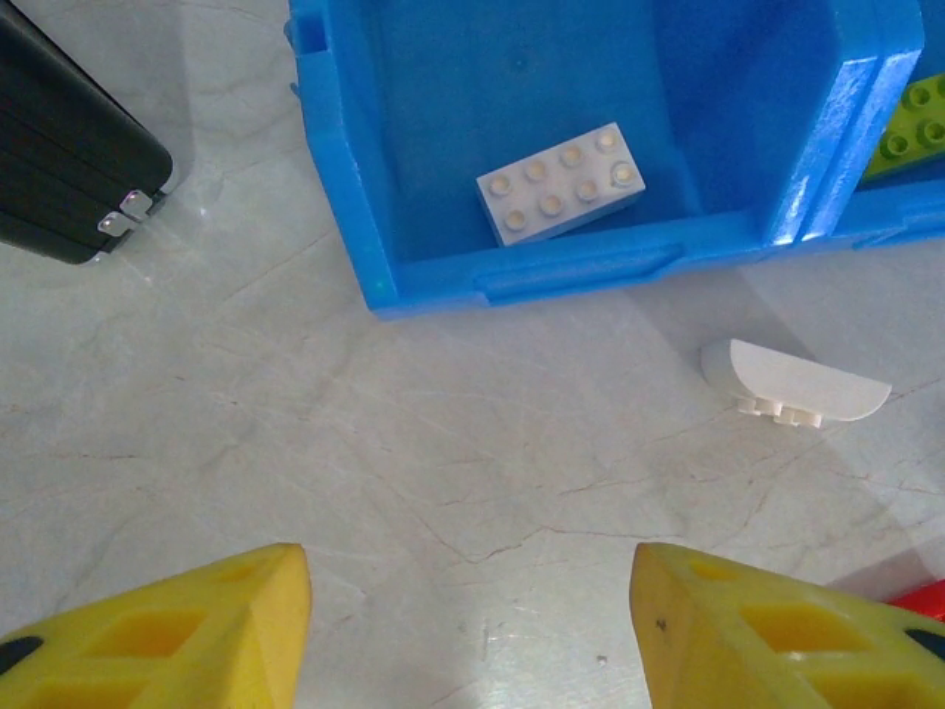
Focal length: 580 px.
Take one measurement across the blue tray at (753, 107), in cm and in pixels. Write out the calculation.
Actual size ≈ 16.3 cm
Opposite edges: (315, 158), (868, 158)
Apparent size = 868 - 315 = 553 px
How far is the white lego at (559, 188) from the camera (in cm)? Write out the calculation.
Actual size ≈ 6.4 cm
Opposite edges: (490, 217), (632, 159)
Apparent size = sqrt((632 - 490)^2 + (217 - 159)^2) = 153 px
Distance = focal length * actual size / apparent size = 580 * 6.4 / 153 = 24.3 cm
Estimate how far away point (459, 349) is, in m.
0.258
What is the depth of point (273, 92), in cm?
27.0
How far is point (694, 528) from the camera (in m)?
0.249
